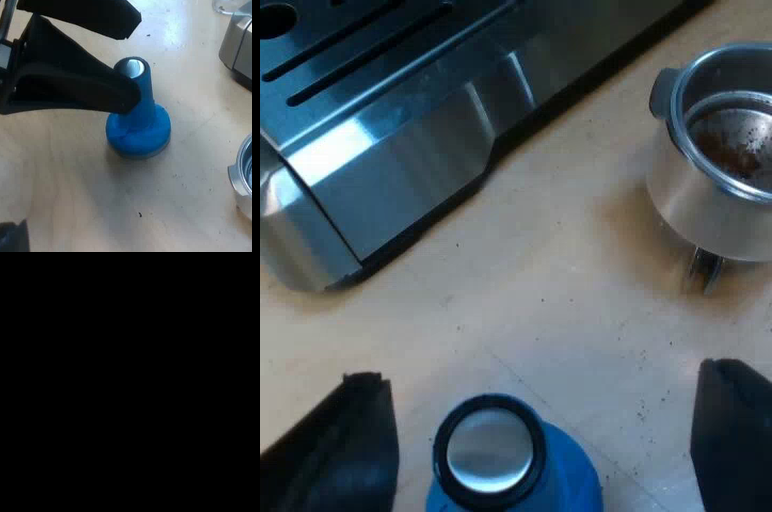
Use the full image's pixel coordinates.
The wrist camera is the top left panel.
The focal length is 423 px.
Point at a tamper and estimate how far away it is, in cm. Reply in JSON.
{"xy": [137, 126], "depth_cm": 30.7}
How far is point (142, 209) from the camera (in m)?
0.295
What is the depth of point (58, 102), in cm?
22.7
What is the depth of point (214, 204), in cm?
29.5
